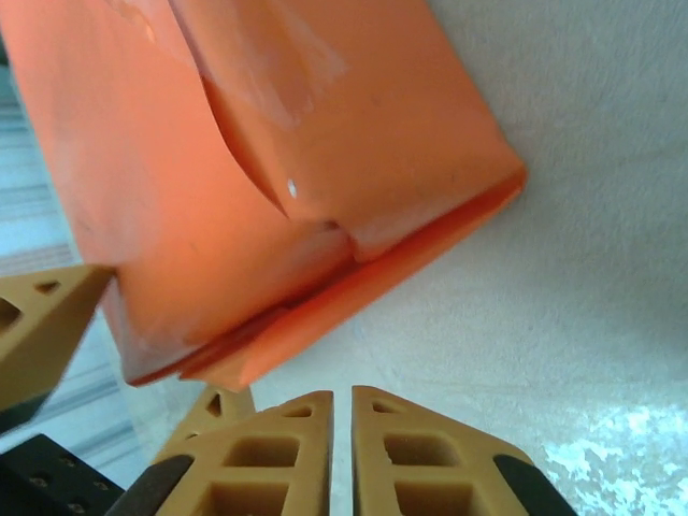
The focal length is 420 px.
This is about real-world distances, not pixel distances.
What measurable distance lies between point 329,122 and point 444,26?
0.182 feet

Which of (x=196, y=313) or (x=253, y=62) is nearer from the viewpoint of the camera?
(x=253, y=62)

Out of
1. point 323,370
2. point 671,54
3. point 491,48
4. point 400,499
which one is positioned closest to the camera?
point 400,499

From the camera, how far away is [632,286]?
92mm

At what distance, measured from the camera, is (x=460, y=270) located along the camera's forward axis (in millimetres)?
124

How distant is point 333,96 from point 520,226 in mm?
59

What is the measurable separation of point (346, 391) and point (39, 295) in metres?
0.119

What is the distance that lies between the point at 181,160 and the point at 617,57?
93 mm

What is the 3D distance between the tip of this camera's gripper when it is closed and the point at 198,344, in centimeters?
5.0

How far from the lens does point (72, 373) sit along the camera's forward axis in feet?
2.053

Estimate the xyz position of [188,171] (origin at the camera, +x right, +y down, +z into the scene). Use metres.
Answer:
(-0.033, -0.018, 0.092)

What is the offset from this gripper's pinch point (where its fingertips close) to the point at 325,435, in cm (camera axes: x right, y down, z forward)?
(-0.3, -0.4, -2.3)

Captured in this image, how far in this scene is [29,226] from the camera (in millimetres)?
655

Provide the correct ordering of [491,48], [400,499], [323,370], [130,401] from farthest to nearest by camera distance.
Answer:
[130,401] > [323,370] > [491,48] > [400,499]

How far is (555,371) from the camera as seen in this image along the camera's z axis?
0.110 metres

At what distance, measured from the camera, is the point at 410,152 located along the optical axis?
0.084 metres

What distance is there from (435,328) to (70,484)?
14.1 cm

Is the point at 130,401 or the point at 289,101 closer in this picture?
the point at 289,101

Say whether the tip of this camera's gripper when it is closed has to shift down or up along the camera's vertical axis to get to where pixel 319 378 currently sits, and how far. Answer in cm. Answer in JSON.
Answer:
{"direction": "down", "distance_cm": 2.4}

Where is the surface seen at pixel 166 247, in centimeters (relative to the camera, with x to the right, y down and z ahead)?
(-4.5, -0.2, 10.9)

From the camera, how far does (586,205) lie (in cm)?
9.5

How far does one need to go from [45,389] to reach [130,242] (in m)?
0.074

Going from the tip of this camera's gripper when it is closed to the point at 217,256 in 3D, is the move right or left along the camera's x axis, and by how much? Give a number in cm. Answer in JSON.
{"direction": "left", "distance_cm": 2.8}

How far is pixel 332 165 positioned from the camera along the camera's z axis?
0.076m

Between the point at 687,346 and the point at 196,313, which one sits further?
the point at 196,313

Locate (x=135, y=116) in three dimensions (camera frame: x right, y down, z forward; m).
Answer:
(-0.049, -0.033, 0.100)

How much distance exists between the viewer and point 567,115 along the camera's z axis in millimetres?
93
